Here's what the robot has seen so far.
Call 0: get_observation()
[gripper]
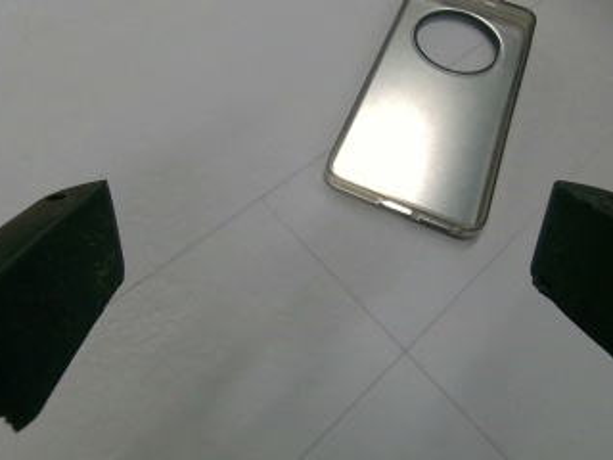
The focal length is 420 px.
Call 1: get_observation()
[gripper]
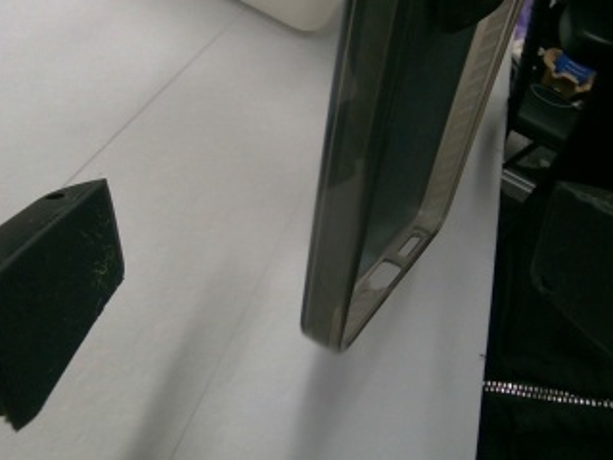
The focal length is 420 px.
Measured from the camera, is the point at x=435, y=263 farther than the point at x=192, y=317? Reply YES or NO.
YES
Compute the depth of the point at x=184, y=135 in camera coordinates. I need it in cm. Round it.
21 cm
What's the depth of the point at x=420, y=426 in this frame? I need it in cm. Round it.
17 cm
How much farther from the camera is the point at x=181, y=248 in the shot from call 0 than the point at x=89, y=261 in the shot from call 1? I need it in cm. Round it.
10 cm
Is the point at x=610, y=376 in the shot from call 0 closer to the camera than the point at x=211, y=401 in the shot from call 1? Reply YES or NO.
NO
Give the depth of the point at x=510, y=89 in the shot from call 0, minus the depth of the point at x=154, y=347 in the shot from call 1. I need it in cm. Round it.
9 cm
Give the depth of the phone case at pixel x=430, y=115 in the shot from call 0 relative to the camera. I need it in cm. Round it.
23 cm
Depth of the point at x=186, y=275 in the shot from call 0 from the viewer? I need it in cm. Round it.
18 cm
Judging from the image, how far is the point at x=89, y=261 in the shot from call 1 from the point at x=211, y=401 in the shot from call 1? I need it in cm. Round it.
9 cm
